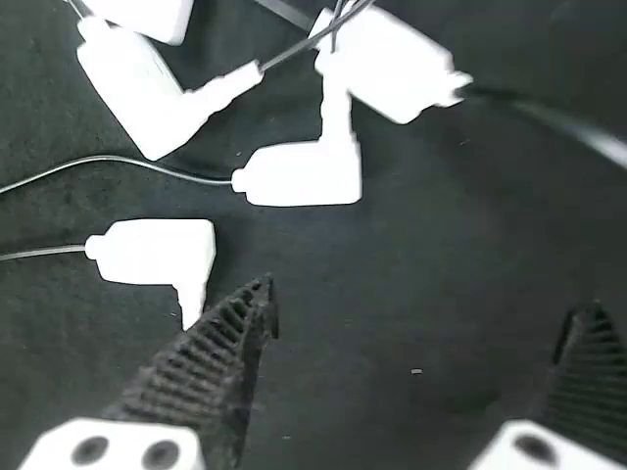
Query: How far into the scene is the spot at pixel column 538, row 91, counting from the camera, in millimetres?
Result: About 200 mm.
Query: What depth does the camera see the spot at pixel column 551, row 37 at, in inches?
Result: About 7.6 in.
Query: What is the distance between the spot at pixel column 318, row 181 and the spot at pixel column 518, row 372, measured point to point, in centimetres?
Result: About 16.5 cm.
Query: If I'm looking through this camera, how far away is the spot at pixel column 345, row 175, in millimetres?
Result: About 183 mm.
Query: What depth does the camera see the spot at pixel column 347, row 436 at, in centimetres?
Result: About 26.0 cm.
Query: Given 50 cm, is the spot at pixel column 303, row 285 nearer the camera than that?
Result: Yes.
